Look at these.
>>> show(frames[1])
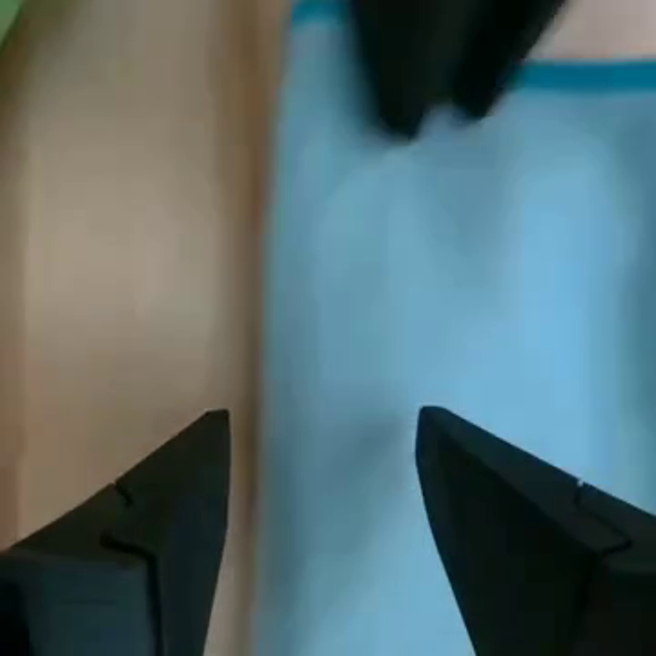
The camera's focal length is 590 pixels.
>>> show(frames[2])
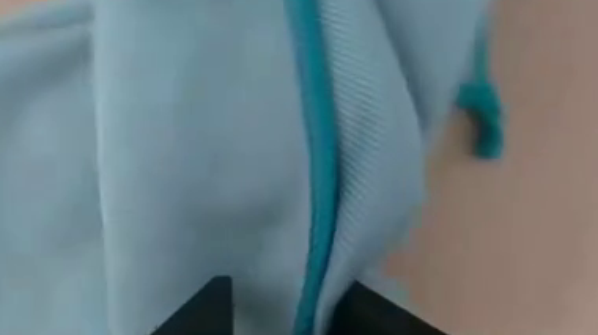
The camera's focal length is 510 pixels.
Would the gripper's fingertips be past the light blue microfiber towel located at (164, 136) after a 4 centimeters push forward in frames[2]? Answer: yes
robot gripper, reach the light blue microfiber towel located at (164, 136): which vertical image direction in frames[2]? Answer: up
